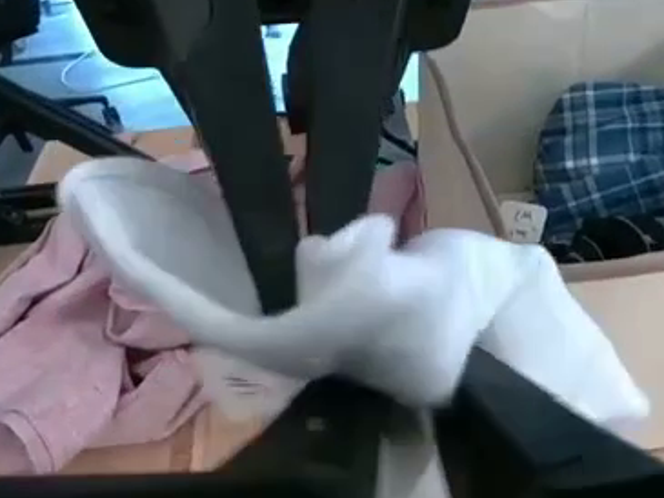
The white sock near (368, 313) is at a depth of 78 mm.
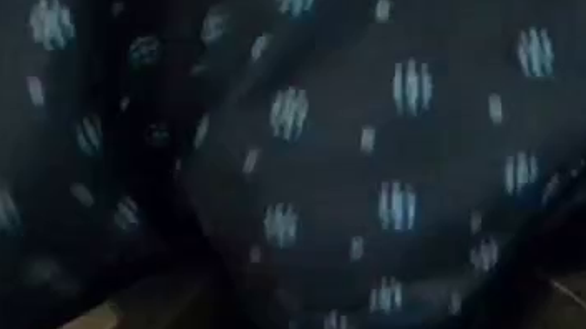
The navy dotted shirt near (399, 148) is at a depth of 75 mm.
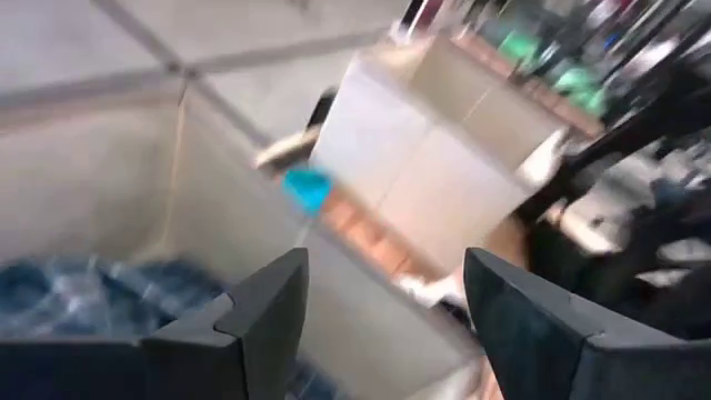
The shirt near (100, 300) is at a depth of 240 mm.
